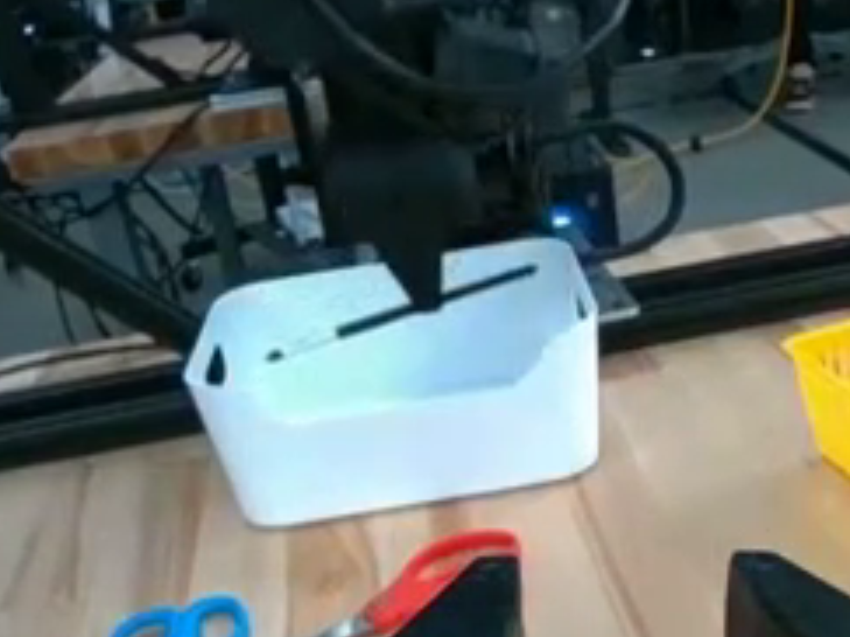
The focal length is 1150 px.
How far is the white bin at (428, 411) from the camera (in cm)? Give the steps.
Physical span ≈ 18.6 cm
Opposite edges: (199, 416), (596, 350)
Apparent span = √((596 - 199)² + (416 - 350)²) = 402 px
Depth = focal length × physical span / apparent span = 1150 × 18.6 / 402 = 53.2 cm
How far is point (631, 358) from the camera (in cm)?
67.6
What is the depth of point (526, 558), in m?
0.51
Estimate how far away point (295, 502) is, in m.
0.54
